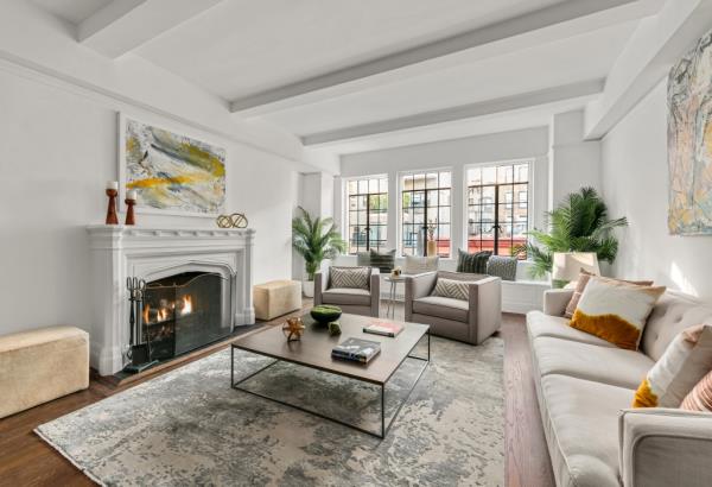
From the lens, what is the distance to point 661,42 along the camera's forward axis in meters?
2.09

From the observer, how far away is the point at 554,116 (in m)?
4.31

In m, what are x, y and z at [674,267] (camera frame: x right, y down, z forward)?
(2.43, 0.19, 2.38)

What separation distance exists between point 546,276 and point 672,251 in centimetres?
232

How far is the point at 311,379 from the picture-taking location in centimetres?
248

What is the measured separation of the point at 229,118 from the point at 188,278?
6.73 feet

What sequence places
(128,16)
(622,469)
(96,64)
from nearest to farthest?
(622,469) < (128,16) < (96,64)

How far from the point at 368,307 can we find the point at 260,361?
149cm

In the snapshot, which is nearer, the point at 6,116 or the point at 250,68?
the point at 6,116

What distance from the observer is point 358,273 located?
425 centimetres

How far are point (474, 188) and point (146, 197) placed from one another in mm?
4819

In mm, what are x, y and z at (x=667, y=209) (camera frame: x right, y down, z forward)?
(2412, -262, 2416)

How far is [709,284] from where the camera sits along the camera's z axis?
196 cm

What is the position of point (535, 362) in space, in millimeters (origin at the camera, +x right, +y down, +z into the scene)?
(1199, 795, 2080)

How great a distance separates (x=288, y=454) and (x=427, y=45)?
3191mm

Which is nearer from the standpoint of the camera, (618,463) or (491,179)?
(618,463)

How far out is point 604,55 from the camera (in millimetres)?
2889

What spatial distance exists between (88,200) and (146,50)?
4.78ft

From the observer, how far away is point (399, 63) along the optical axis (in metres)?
2.86

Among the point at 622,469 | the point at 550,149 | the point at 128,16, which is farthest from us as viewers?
the point at 550,149

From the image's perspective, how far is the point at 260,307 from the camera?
13.8 feet

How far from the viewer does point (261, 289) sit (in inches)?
166
